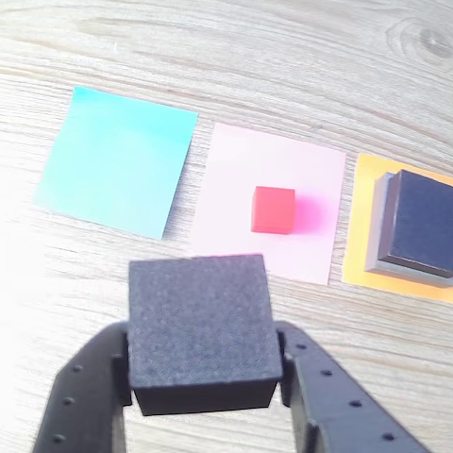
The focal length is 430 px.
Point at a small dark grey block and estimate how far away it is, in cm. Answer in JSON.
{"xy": [199, 331], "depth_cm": 11.0}
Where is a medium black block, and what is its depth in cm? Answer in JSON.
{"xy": [426, 222], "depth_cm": 27.3}
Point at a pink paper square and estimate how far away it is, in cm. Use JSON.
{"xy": [230, 175], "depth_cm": 32.8}
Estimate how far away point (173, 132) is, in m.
0.331
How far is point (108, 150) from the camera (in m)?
0.325
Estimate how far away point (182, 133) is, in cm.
33.1
